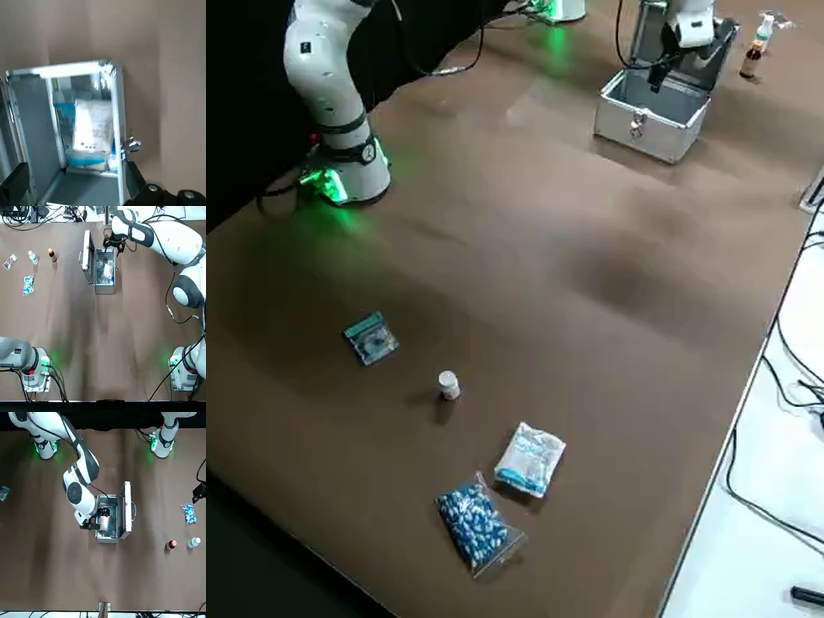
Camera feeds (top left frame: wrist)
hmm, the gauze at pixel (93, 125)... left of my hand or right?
Right, no doubt.

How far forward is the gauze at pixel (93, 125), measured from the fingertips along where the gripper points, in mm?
Approx. 137 mm.

